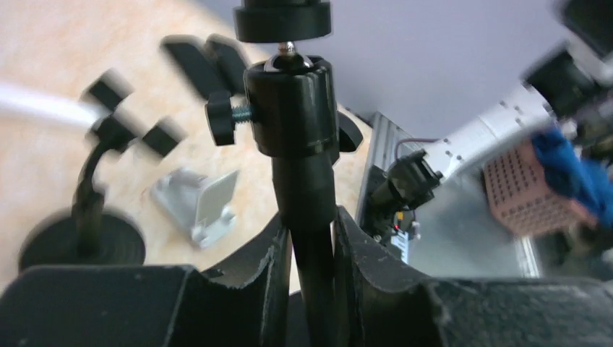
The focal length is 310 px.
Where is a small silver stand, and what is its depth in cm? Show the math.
Pixel: (190, 195)
Edge pixels: (191, 240), (194, 173)
Apparent span = sqrt((194 - 191)**2 + (240 - 173)**2) = 67 px
Physical span ~ 8.6 cm
Depth = focal length * physical span / apparent span = 310 * 8.6 / 67 = 39.8 cm
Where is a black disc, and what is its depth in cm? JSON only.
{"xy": [50, 245], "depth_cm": 31.9}
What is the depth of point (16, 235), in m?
0.322
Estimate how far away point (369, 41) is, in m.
0.730
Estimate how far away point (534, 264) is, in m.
0.827
